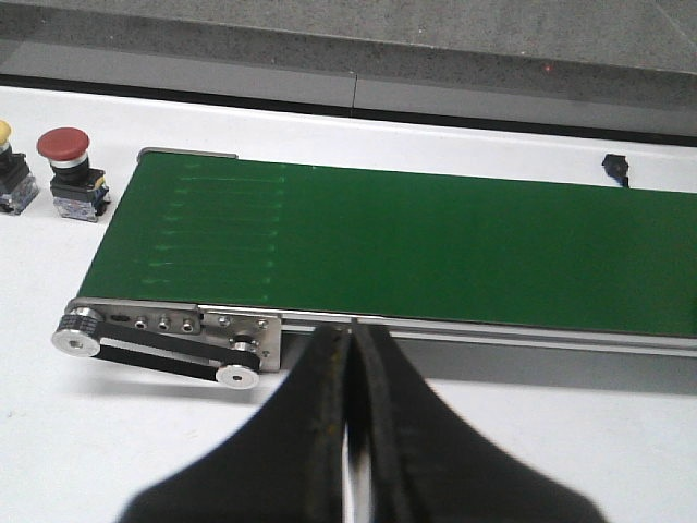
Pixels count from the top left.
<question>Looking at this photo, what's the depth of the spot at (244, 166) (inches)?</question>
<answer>16.9 inches</answer>
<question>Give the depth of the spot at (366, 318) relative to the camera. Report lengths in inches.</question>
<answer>13.4 inches</answer>
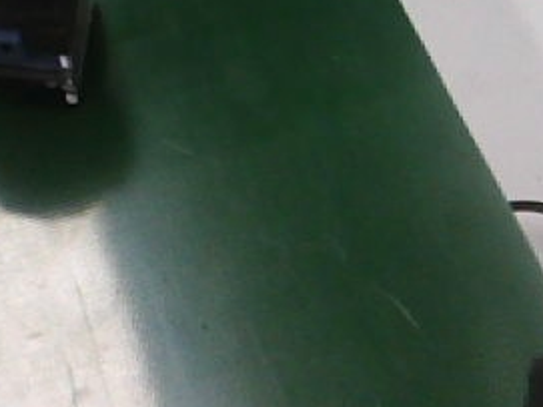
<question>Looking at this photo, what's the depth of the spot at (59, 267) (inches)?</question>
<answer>8.7 inches</answer>
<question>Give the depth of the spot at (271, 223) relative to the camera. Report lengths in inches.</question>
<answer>9.1 inches</answer>
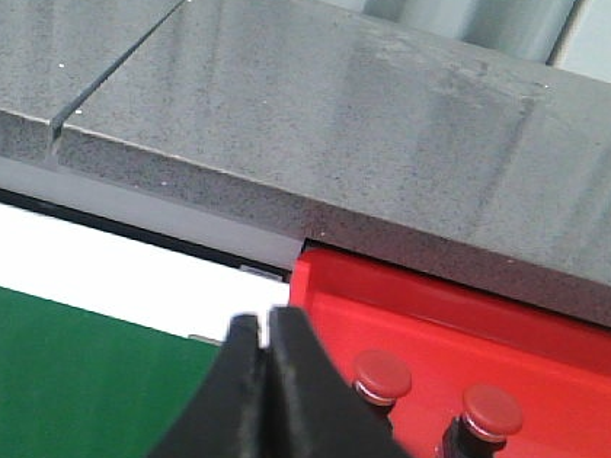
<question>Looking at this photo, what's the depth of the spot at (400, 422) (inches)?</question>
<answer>21.3 inches</answer>
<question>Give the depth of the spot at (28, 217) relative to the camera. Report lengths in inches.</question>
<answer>24.0 inches</answer>
